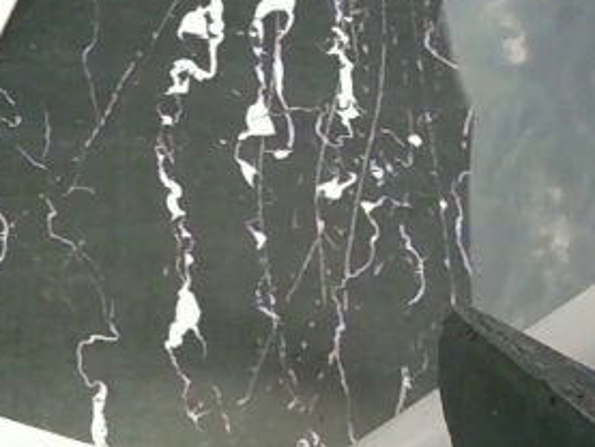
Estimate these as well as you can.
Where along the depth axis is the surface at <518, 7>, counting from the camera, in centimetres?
53.6
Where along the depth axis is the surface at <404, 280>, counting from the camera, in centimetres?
43.7
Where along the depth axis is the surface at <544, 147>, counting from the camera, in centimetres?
49.6
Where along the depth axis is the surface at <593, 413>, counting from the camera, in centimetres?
10.3
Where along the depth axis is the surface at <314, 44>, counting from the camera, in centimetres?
48.2
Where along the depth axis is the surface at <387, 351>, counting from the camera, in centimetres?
41.8
